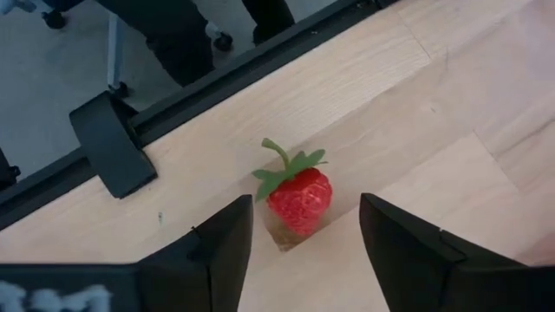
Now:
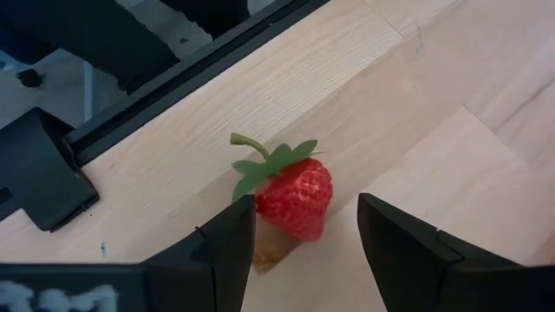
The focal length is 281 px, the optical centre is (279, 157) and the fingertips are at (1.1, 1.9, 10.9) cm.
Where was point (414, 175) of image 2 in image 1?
[419, 187]
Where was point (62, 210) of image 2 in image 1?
[128, 183]
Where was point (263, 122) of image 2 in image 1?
[298, 126]
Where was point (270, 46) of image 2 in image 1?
[312, 55]
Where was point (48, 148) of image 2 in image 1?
[117, 129]
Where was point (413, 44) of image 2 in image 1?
[439, 68]
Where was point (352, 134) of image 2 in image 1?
[373, 145]
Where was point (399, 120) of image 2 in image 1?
[415, 137]
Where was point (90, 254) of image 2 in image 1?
[149, 220]
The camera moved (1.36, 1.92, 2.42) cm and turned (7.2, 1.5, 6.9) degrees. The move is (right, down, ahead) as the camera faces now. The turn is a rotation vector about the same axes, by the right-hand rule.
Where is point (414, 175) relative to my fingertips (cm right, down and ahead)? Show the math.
Match in image 1: (419, 187)
Lens distortion: small
Corrected for the turn = (419, 187) rotated by (-7.2, -1.5, -6.9) degrees = (417, 206)
Shift in y = 206 − 175 = 31 px
Pixels from centre = 206 − 157 = 49 px
Depth = (focal length × move down − pixels from centre × move ahead) / shift = (281 × 1.92 − 49 × 2.42) / 31 = (539.52 − 118.58) / 31 = 420.94 / 31 = 13.6 cm
Right of the camera = (x − centre x) × depth / focal length = (414 − 279) × 13.6 / 281 = 6.5 cm
Down from the camera = (y − centre y) × depth / focal length = (175 − 157) × 13.6 / 281 = 0.9 cm
From the fingertips = (right, down, depth) − fingertips = (6.5, 0.9, 13.6) − (1.1, 1.9, 10.9) = (5.4, -1.0, 2.7) cm
Would the fingertips close on that exact spot? no
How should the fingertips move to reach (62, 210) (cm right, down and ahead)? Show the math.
Match in image 1: (128, 183)
Lens distortion: small
Corrected for the turn = (128, 183) rotated by (-7.2, -1.5, -6.9) degrees = (121, 239)
Shift in x = 121 − 62 = 59 px
Pixels from centre = 121 − 279 = -158 px
Depth = (focal length × move right − pixels from centre × move ahead) / shift = (281 × 1.36 − (-158) × 2.42) / 59 = (382.16 − (-382.36)) / 59 = 764.52 / 59 = 13.0 cm
Right of the camera = (x − centre x) × depth / focal length = (62 − 279) × 13.0 / 281 = -10.0 cm
Down from the camera = (y − centre y) × depth / focal length = (210 − 157) × 13.0 / 281 = 2.5 cm
From the fingertips = (right, down, depth) − fingertips = (-10.0, 2.5, 13.0) − (1.1, 1.9, 10.9) = (-11.1, 0.6, 2.1) cm
Would the fingertips close on that exact spot? no
